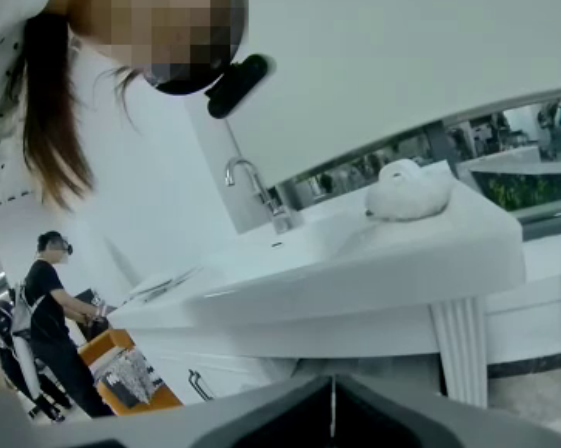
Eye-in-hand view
Operator: Is the camera more than 2 m away from the chrome tap near (278, 218)? (Y/N)
Robot: N
Operator: Tell me how far into the scene the fluted white leg near (458, 349) sits, measured from the camera.
Robot: 0.17 m
Operator: What is the distance between the camera and the white sink counter near (350, 266)?
Robot: 0.17 m
Operator: Is point (476, 322) more remote from the camera than point (354, 87)? (Y/N)
Robot: N
Operator: Please determine how far apart point (173, 181) and the white sink counter near (350, 266) are.
Robot: 1.08 m
